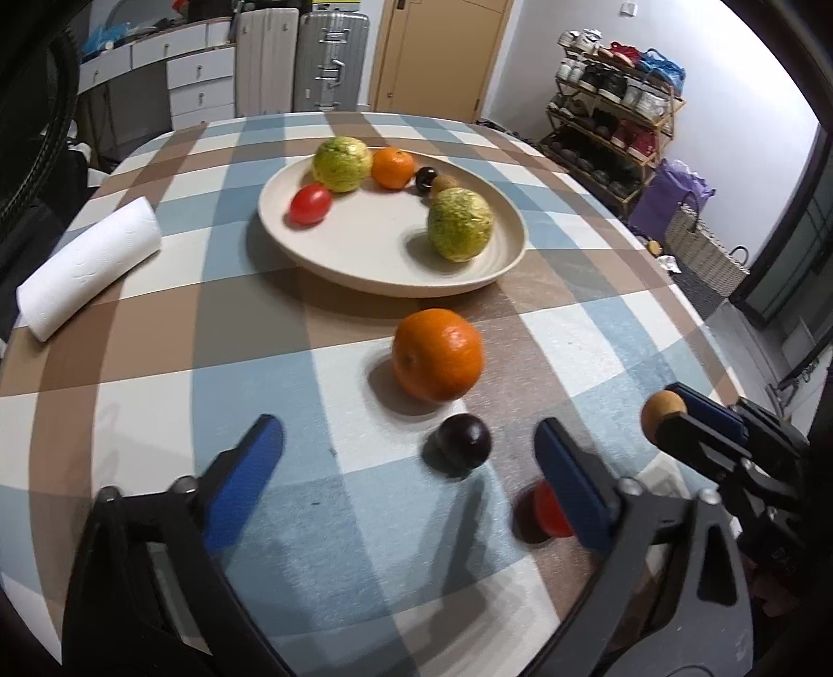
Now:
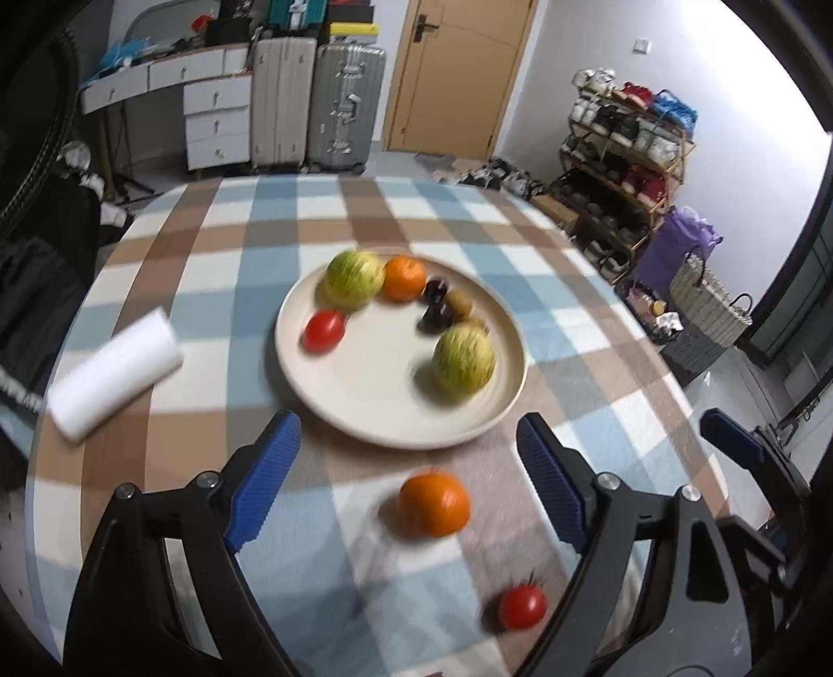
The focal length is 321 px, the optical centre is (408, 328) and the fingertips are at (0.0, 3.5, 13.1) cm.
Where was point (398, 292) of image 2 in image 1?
[387, 178]
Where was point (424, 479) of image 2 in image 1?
[422, 314]
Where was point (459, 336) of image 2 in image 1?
[452, 192]
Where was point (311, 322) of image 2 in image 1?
[296, 196]
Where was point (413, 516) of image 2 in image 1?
[411, 357]
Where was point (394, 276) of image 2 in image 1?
[382, 161]
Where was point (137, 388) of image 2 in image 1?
[110, 277]
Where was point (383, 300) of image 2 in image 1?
[371, 187]
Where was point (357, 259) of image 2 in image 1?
[344, 141]
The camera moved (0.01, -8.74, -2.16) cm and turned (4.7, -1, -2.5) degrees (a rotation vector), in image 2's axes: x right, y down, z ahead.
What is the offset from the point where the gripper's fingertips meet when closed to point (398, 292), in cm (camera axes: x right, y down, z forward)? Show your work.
Match in image 1: (387, 178)
Lens distortion: too large to triangulate
Depth by eye ≈ 32.4 cm
Right of the camera = (x - centre x) × depth / focal length = (398 - 408) × 32.4 / 321 = -1.0 cm
Down from the camera = (y - centre y) × depth / focal length = (292 - 328) × 32.4 / 321 = -3.6 cm
From the fingertips = (right, down, depth) - fingertips = (-1.0, -3.6, 32.4) - (0.0, 3.5, 13.1) = (-1.0, -7.1, 19.3) cm
Between the fingers? no
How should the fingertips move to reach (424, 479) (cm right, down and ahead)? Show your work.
Match in image 1: (422, 314)
Lens distortion: too large to triangulate
Depth by eye ≈ 18.2 cm
Right of the camera ≈ 1.0 cm
Down from the camera ≈ 9.3 cm
From the fingertips = (right, down, depth) - fingertips = (1.0, 9.3, 18.2) - (0.0, 3.5, 13.1) = (1.0, 5.8, 5.1) cm
Between the fingers? no
